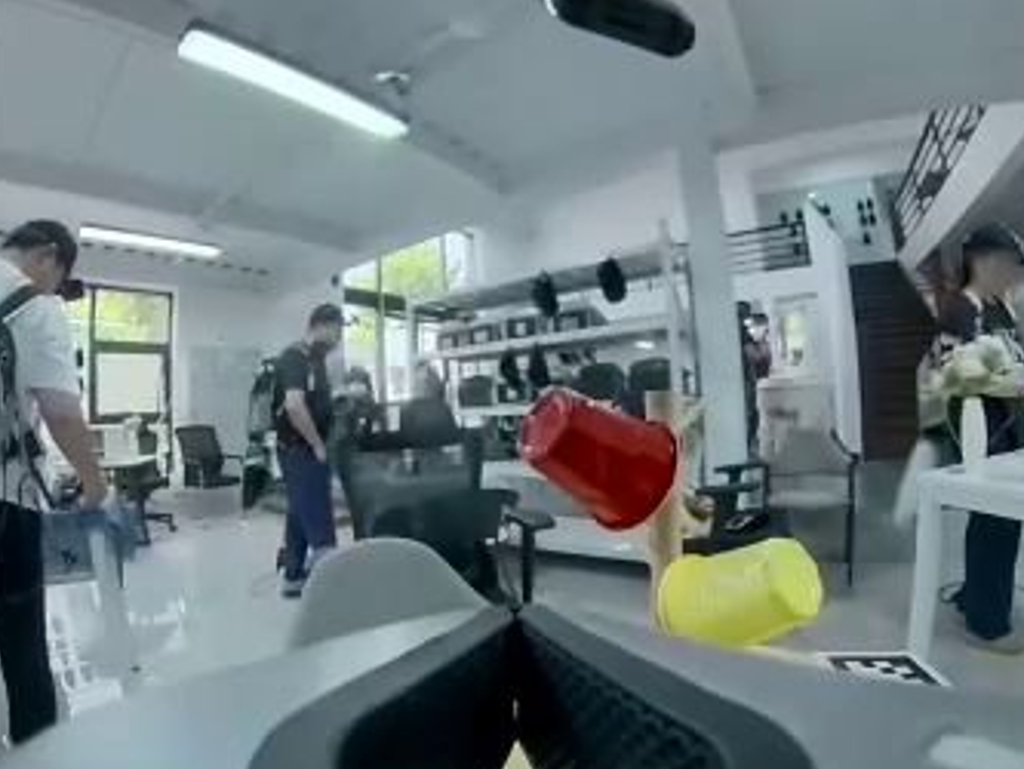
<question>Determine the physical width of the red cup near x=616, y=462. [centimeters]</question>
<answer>Approximately 5.8 centimeters</answer>
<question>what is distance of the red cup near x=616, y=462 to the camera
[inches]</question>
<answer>Approximately 10.4 inches</answer>
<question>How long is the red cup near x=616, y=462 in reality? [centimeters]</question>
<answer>Approximately 9.5 centimeters</answer>
